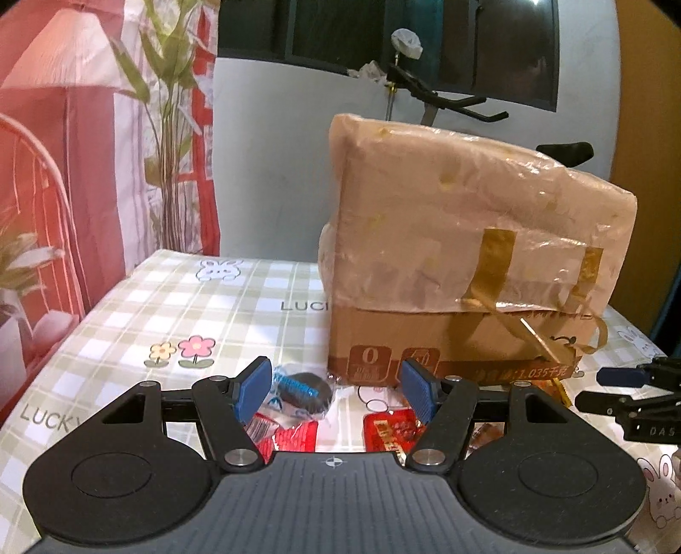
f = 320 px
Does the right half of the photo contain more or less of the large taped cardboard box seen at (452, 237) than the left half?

more

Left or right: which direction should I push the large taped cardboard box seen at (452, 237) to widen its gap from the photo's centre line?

right

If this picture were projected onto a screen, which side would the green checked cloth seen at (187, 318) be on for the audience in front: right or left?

left

